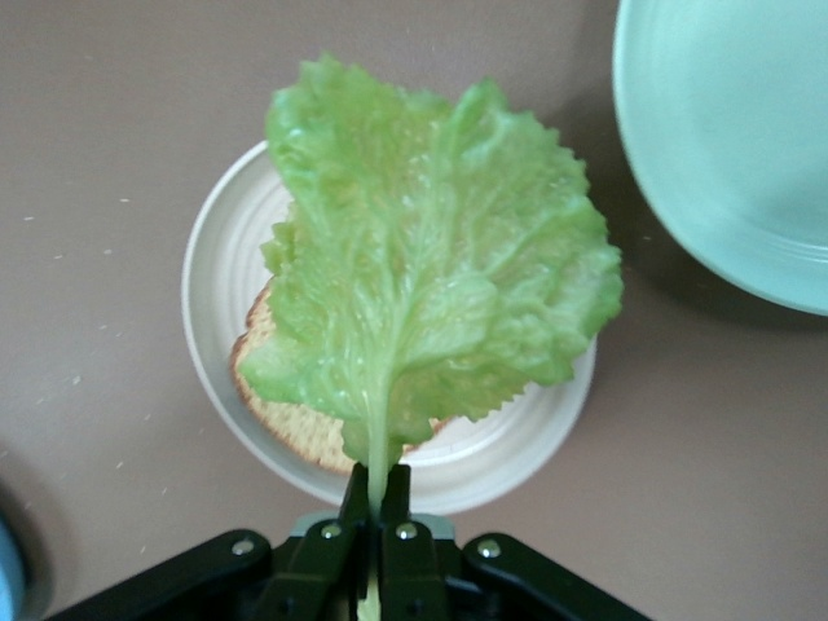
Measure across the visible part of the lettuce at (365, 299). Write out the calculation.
Actual size ≈ 12.3 cm
Endpoints: (276, 400), (530, 116)
Size in the image = √((530 − 276)² + (400 − 116)²) = 381 px
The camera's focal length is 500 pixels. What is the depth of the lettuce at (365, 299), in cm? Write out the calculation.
Depth = focal length × actual size ÷ size in the image = 500 × 12.3 ÷ 381 = 16.1 cm
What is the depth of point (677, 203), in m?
0.192
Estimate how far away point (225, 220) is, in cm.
24.2
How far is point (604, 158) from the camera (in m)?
0.211
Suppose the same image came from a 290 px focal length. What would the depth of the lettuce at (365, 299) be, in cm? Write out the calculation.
Depth = focal length × actual size ÷ size in the image = 290 × 12.3 ÷ 381 = 9.4 cm
